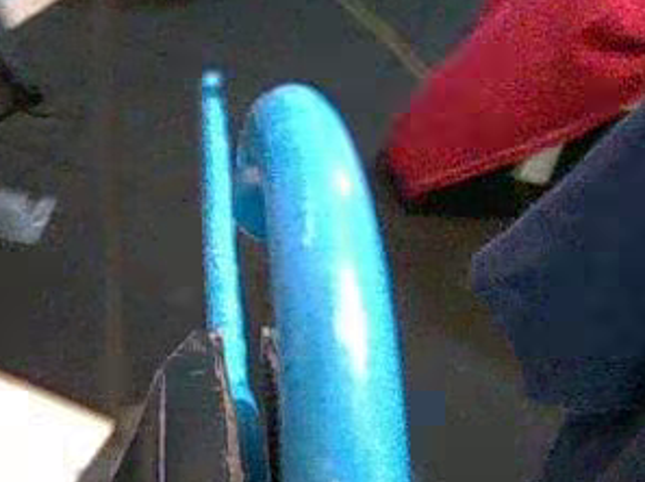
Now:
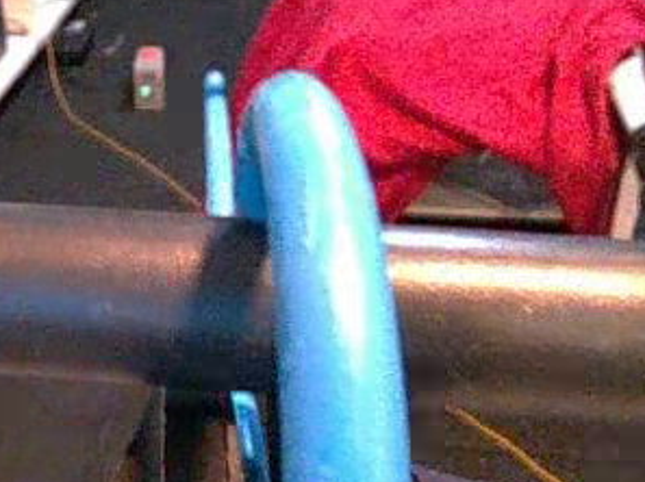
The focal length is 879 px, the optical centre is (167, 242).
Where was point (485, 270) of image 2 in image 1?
out of view
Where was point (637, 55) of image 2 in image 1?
out of view
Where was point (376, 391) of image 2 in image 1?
on the gripper
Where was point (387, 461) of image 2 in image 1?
on the gripper
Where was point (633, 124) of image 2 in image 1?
out of view
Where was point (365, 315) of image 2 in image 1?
on the gripper
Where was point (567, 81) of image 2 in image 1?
out of view
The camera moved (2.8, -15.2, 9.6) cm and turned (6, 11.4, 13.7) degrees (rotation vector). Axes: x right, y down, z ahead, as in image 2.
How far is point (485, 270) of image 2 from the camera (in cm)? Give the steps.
In image 1: out of view, so can't triangulate
Depth by eye ≈ 9.0 cm
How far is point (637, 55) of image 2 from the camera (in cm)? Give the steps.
In image 1: out of view, so can't triangulate
Depth by eye ≈ 115.7 cm
